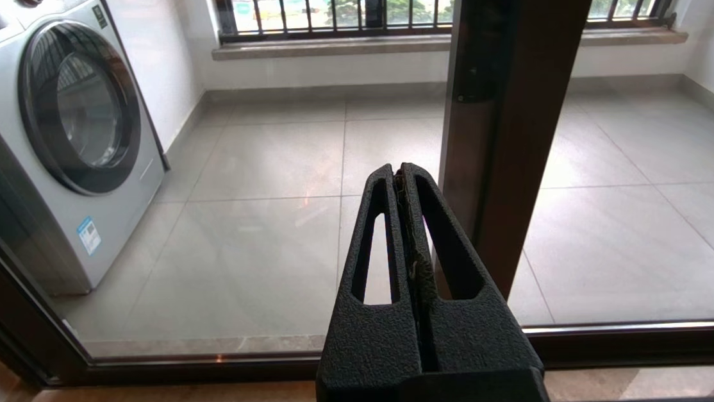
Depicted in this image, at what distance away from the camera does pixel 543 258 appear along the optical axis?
1305 mm

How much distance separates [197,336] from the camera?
1153 millimetres

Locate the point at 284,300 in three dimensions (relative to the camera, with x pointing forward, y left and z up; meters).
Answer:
(1.233, 0.216, -0.295)

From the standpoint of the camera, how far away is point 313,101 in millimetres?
2089

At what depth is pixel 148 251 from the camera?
140.3 centimetres

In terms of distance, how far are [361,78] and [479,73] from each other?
1.623 meters

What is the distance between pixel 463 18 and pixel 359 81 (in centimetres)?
166.3

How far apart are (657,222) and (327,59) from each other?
155.4 centimetres

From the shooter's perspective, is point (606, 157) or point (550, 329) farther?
point (606, 157)

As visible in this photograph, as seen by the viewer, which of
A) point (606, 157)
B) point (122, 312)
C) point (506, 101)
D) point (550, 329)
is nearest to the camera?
point (506, 101)

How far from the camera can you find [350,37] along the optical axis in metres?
2.032

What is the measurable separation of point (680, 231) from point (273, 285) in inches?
53.83

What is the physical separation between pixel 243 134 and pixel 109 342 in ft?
3.368

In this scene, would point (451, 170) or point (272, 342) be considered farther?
point (272, 342)

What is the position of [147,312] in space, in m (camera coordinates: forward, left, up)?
(1.219, 0.614, -0.327)

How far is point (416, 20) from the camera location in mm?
2040

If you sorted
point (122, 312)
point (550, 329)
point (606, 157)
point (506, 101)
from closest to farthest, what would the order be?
point (506, 101) < point (550, 329) < point (122, 312) < point (606, 157)

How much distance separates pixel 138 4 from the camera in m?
1.530

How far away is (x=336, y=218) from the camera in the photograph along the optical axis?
148.5cm

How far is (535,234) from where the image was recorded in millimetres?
1368

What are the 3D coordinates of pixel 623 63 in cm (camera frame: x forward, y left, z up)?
(205.0, -136.9, 70.8)

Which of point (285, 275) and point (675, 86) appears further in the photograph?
point (675, 86)

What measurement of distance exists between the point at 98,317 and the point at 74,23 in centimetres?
83.5
